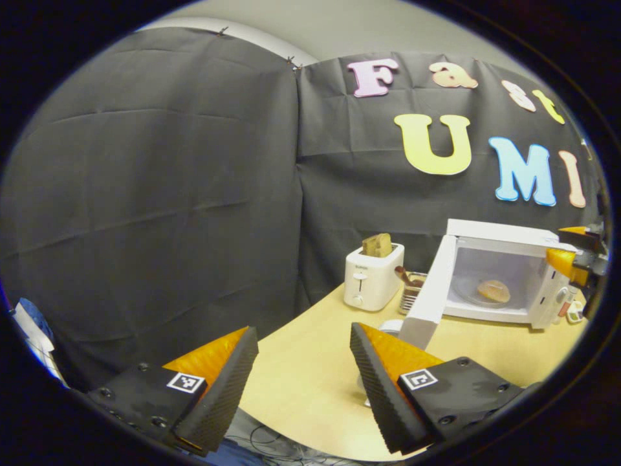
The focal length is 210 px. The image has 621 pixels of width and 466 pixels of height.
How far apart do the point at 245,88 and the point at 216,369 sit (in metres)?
1.04

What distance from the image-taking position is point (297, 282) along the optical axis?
1.04 metres

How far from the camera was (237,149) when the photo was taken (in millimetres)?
704

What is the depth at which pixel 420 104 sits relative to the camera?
27.30 inches

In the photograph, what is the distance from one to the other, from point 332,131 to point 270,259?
2.512ft

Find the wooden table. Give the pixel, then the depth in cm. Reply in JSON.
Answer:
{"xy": [307, 382], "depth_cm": 30.0}

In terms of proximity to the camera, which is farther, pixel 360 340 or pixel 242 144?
pixel 242 144

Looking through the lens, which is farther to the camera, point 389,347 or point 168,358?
point 168,358

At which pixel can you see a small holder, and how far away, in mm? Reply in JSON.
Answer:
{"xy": [412, 285], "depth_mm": 504}

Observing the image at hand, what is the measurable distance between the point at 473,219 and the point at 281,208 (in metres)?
0.86

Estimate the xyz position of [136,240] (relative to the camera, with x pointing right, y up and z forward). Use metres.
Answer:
(-0.521, -0.022, 0.457)

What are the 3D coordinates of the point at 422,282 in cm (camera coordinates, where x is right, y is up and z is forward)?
(31.5, -15.4, 49.9)

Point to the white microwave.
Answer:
(509, 233)

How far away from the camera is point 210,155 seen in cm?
62.5

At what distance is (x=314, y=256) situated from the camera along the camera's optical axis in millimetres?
1069

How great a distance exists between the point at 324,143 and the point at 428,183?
1.761 ft

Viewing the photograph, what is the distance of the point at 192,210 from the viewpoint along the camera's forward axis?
0.60 meters

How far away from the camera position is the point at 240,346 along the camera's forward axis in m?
0.10

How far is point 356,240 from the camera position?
3.108 ft

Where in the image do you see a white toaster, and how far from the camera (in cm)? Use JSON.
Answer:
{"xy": [369, 281], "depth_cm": 53.8}

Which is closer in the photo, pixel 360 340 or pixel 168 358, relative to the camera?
pixel 360 340
